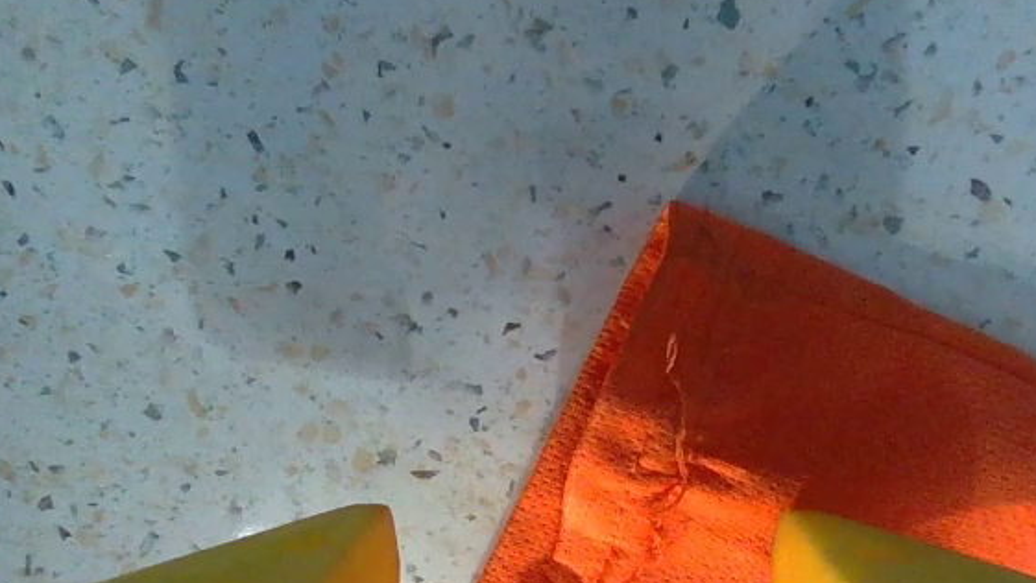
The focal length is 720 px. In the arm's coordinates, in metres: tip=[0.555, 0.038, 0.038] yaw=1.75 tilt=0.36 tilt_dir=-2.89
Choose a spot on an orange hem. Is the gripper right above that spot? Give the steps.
Orange hem: at (721, 395)
Going straight down, the gripper lands at: (585, 495)
Offset right in the image ≈ 0.020 m
Offset up in the image ≈ 0.016 m
Image right, in the arm's axes = (cos(yaw), sin(yaw)) = (cos(1.75), sin(1.75)) = (-0.178, 0.984)
Image up, in the arm's axes = (-sin(yaw), cos(yaw)) = (-0.984, -0.178)
Move = offset right × image right + offset up × image up = 0.020 × (-0.178, 0.984) + 0.016 × (-0.984, -0.178) = (-0.019, 0.017) m
New position = tip + move = (0.555, 0.038) + (-0.019, 0.017) = (0.536, 0.055) m
Length of the move = √((-0.019)² + 0.017²) = 0.025 m
Lined up (within 0.02 m)? 0.025 ≥ 0.02, so no
